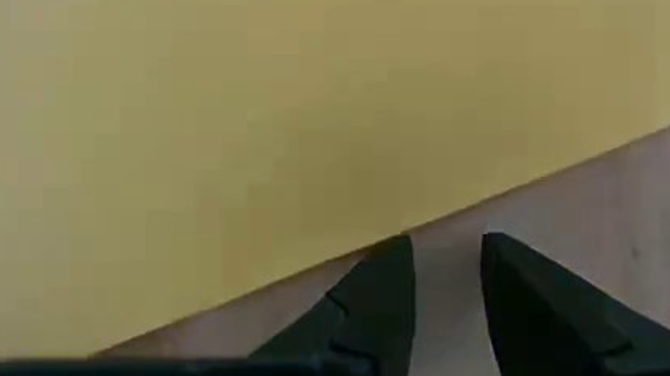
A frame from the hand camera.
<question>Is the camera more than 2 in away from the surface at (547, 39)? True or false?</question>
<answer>true</answer>
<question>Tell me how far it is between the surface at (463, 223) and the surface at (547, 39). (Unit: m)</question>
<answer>Estimated: 0.040 m.</answer>
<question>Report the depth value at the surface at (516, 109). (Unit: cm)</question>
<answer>Roughly 9.6 cm from the viewpoint.</answer>
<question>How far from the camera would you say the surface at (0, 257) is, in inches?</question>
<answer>It's 3.9 in away.</answer>
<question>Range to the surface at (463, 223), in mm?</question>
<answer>Around 96 mm.</answer>
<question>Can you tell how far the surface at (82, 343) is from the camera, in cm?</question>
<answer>About 9.9 cm from the camera.</answer>
